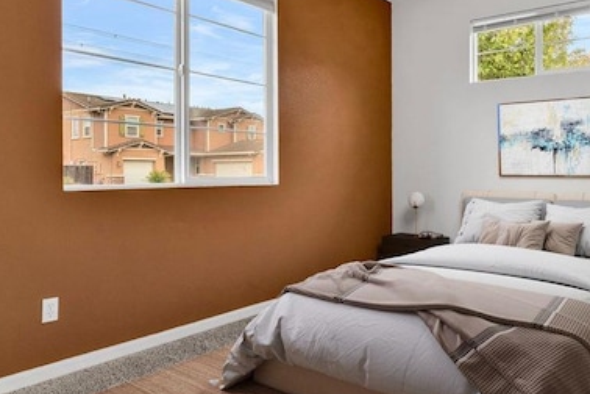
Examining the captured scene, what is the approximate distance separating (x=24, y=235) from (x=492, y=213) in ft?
10.3

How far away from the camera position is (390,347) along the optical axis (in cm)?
208

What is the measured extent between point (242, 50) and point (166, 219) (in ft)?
4.60

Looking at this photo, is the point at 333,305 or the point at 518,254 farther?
the point at 518,254

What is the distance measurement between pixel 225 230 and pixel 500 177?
97.2 inches

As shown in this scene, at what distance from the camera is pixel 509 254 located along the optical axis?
3.04 metres

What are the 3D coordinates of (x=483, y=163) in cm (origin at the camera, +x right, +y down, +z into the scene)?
(176, -31, 456)

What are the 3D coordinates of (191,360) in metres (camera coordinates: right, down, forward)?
(-0.59, 0.95, 3.15)

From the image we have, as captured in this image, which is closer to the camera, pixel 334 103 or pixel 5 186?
pixel 5 186

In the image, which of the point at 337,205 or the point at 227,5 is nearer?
the point at 227,5

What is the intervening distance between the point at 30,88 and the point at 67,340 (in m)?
1.37

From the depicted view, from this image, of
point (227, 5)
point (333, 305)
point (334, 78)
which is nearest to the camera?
point (333, 305)

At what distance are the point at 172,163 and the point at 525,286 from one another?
236cm

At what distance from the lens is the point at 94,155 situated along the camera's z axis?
319 cm

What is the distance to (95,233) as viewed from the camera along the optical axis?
3.14 metres

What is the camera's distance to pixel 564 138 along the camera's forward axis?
402 cm

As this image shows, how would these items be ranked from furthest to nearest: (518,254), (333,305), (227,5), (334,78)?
1. (334,78)
2. (227,5)
3. (518,254)
4. (333,305)

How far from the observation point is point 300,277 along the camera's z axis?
14.3 feet

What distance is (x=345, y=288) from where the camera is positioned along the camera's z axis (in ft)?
8.39

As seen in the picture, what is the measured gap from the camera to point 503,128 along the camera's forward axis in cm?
437

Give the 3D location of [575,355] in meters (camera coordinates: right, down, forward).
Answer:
(0.98, 0.56, 1.70)

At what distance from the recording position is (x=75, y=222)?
305 cm

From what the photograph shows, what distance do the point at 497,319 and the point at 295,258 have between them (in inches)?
98.3
